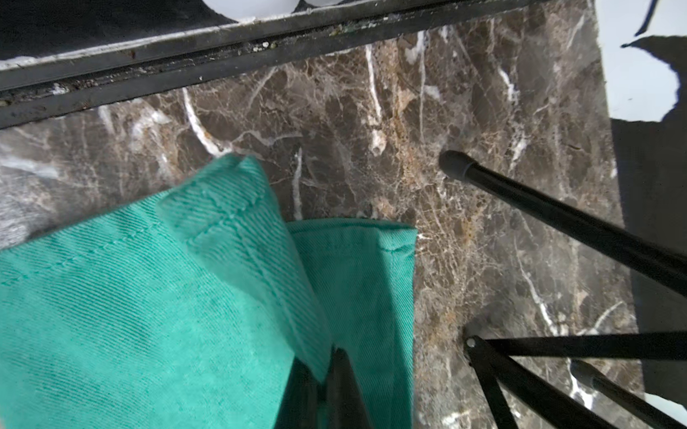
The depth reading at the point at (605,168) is 28.7cm.
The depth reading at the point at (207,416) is 16.0cm.
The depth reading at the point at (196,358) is 15.7cm.
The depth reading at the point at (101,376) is 14.2cm.
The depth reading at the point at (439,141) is 21.7cm.
